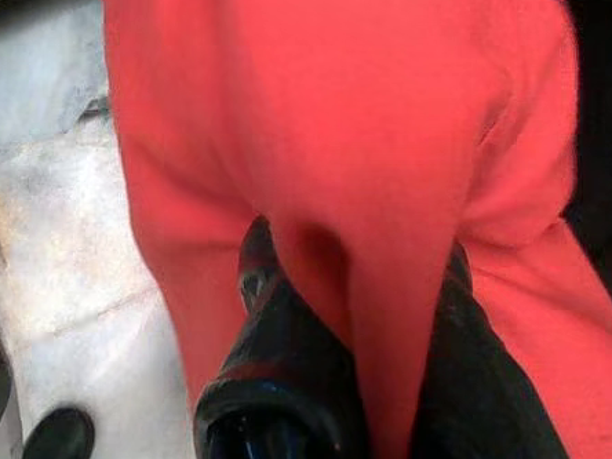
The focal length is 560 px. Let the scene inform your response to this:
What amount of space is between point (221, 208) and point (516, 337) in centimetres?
6.0

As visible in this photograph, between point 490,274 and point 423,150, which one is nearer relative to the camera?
point 423,150

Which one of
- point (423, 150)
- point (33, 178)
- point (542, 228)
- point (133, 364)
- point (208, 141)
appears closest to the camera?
point (423, 150)

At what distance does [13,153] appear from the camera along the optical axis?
733mm

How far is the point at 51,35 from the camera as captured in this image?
2.661 feet

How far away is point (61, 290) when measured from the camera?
65.1cm

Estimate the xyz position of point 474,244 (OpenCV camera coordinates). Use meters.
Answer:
(0.032, 0.003, 0.110)

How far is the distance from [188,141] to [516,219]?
0.07m

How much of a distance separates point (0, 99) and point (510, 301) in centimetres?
85.1

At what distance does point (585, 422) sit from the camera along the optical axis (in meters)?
0.10

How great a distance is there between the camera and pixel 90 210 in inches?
27.09

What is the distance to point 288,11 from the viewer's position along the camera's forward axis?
0.223 feet

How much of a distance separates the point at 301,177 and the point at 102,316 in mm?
630

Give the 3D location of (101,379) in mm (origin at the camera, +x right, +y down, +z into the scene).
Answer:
(-228, 168, 609)

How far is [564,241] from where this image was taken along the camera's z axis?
0.415ft

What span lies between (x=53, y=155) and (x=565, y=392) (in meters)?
0.75

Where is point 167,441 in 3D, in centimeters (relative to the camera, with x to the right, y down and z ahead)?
(-14.5, 22.1, 58.0)

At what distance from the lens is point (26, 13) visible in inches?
32.85

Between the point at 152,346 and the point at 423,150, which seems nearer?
the point at 423,150

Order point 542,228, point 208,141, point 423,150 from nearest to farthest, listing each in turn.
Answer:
point 423,150, point 208,141, point 542,228

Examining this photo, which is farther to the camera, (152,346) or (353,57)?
(152,346)

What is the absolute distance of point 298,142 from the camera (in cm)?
6.3

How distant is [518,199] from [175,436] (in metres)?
0.55
